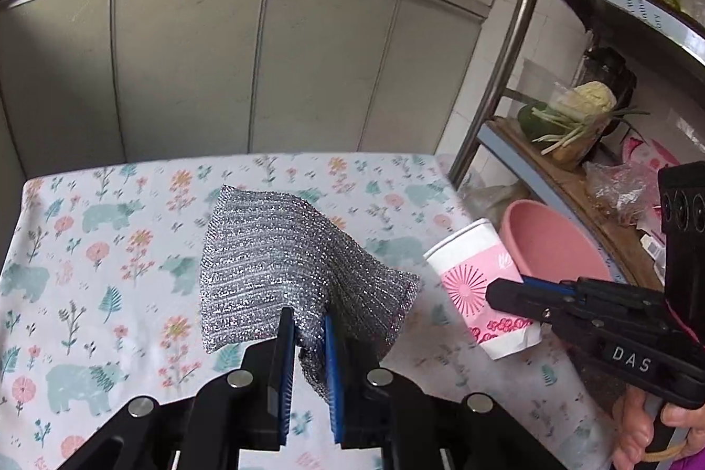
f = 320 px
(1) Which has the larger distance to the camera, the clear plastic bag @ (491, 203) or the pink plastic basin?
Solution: clear plastic bag
